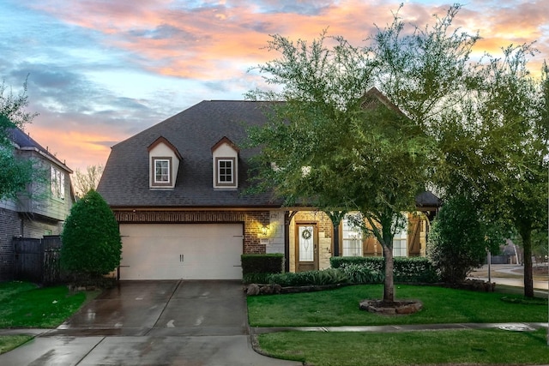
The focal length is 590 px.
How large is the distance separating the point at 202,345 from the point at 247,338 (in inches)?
43.5

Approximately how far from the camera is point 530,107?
17562 millimetres

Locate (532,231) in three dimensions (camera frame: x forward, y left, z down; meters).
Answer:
(18.84, -8.20, 1.56)

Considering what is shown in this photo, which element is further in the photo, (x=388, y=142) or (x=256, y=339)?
(x=388, y=142)

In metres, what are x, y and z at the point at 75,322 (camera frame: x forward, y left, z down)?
(14.78, 4.98, 3.49)

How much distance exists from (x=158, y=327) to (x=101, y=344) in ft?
7.44

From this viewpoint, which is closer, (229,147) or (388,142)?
(388,142)

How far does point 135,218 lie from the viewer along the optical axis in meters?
22.9

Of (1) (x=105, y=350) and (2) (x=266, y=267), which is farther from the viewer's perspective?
(2) (x=266, y=267)

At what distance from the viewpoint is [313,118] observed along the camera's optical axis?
15523mm

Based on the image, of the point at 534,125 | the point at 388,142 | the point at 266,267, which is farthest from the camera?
the point at 266,267

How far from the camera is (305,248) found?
2464 centimetres

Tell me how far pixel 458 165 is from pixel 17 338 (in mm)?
11726

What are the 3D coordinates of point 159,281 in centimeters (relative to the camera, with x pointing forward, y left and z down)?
(2266, 438, 377)

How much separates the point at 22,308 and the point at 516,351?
12991 mm

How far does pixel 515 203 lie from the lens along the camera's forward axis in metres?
17.2

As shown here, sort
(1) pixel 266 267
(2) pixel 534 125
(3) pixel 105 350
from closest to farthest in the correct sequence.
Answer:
(3) pixel 105 350, (2) pixel 534 125, (1) pixel 266 267

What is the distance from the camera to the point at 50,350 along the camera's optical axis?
1141 cm

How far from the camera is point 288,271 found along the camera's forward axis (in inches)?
922

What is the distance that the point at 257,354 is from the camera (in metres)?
10.9

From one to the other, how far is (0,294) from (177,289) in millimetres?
5835

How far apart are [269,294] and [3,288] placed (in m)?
9.85

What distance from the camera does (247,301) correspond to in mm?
17703
